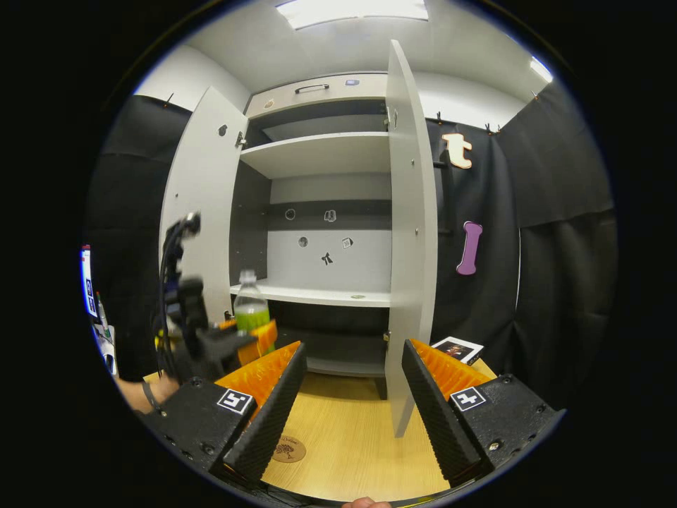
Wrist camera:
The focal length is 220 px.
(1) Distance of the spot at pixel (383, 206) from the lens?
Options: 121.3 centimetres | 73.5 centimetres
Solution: 73.5 centimetres
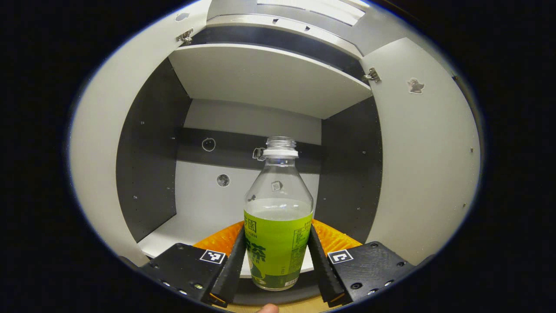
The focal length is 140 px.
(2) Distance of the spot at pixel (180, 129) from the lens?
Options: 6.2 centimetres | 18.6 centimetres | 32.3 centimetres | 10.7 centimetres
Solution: 32.3 centimetres
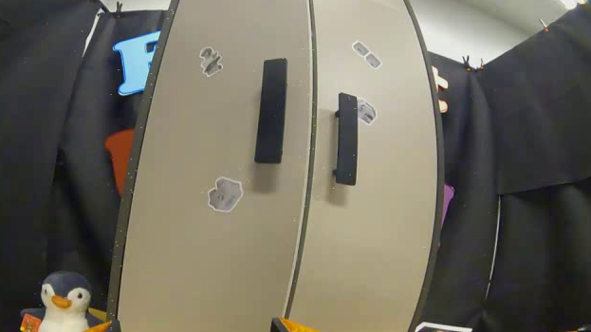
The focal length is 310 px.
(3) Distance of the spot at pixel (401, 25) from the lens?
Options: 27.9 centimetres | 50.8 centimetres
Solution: 50.8 centimetres
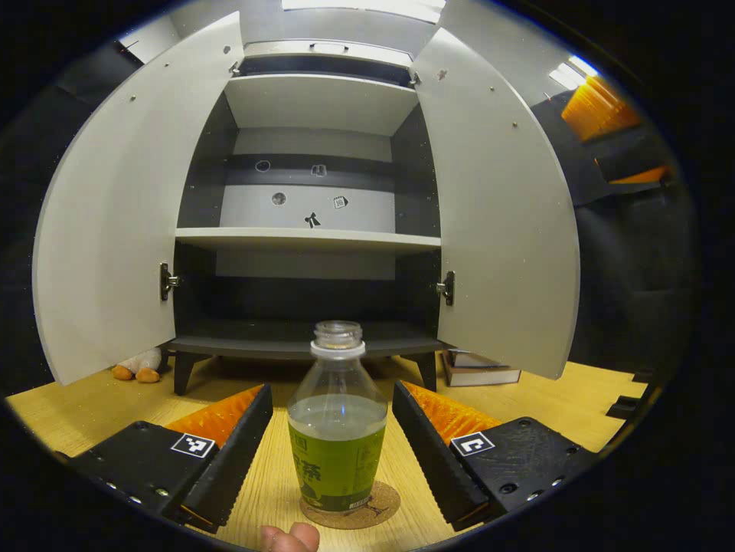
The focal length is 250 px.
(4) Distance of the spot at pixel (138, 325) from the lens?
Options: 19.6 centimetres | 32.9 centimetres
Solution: 19.6 centimetres
